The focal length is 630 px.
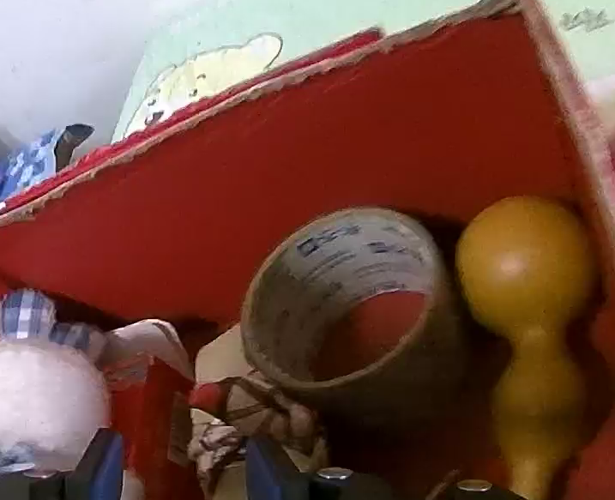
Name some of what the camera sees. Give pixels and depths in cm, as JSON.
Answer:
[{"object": "yellow wooden gourd", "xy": [527, 313], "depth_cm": 22.5}, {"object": "bunny", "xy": [15, 409], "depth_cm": 23.4}]

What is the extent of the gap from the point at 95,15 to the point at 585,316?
0.582 metres

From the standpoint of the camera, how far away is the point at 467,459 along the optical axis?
0.239 m

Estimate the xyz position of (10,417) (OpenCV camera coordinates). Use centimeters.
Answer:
(-11.9, 6.8, 23.3)

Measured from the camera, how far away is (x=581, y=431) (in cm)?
21.5

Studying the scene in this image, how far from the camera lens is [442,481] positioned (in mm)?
235

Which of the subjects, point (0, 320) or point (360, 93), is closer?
point (360, 93)

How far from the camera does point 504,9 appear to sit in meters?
0.184

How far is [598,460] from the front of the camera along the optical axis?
0.695ft

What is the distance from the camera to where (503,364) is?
0.254m

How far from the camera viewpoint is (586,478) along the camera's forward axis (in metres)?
0.210

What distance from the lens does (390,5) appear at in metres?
0.449

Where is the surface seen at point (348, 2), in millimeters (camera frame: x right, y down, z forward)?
(38, -194, 479)

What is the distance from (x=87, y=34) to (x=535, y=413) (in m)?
0.616

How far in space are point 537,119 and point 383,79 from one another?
0.059 m

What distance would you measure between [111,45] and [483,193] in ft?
1.770

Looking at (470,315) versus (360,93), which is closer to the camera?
(360,93)

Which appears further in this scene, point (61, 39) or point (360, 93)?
point (61, 39)
